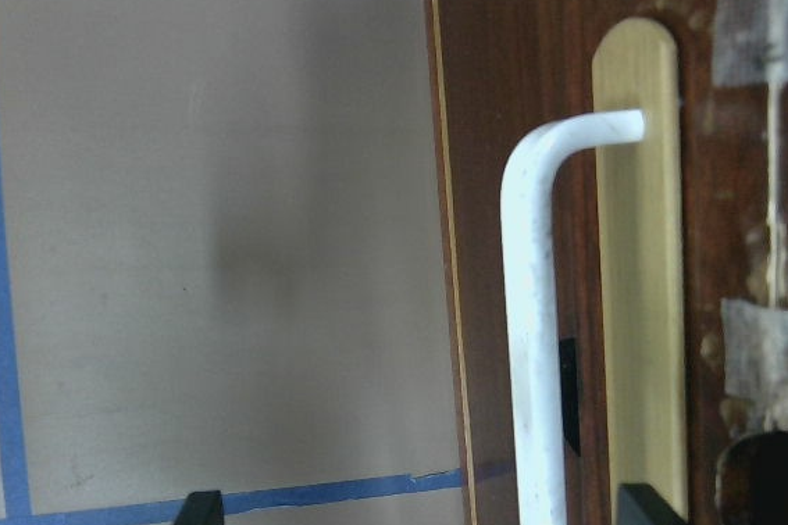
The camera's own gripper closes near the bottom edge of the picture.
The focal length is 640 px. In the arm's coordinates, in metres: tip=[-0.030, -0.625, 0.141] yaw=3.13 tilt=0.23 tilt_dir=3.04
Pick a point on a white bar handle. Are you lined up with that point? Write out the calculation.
White bar handle: at (538, 156)
Spot straight below the gripper: (321, 353)
Offset right in the image ≈ 0.027 m
Offset up in the image ≈ 0.084 m
Image right, in the arm's axes = (cos(yaw), sin(yaw)) = (cos(3.13), sin(3.13)) = (-1.000, 0.012)
Image up, in the arm's axes = (-sin(yaw), cos(yaw)) = (-0.012, -1.000)
Move = offset right · image right + offset up · image up = 0.027 · (-1.000, 0.012) + 0.084 · (-0.012, -1.000) = (-0.028, -0.084) m
New position = tip + move = (-0.030, -0.625) + (-0.028, -0.084) = (-0.058, -0.709) m
Length of the move = √((-0.028)² + (-0.084)²) = 0.089 m
Lined up (within 0.02 m)? 0.089 ≥ 0.02, so no
